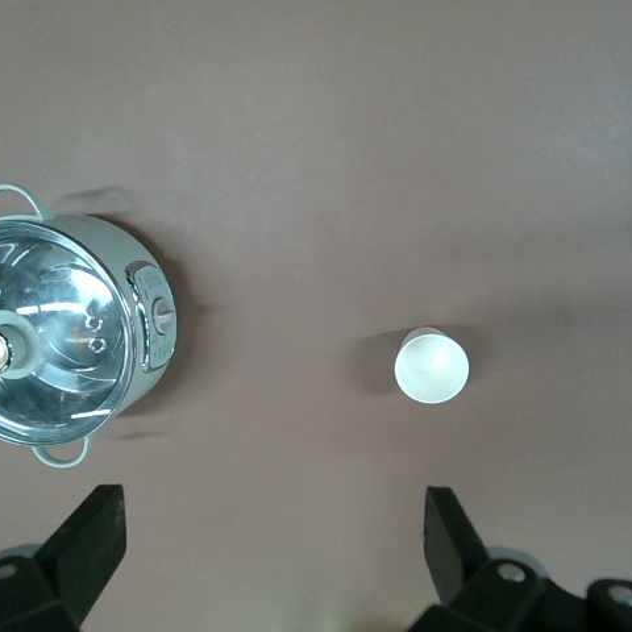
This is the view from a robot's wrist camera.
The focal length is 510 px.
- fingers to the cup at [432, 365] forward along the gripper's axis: 38 centimeters
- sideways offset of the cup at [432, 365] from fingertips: right: 14 centimeters
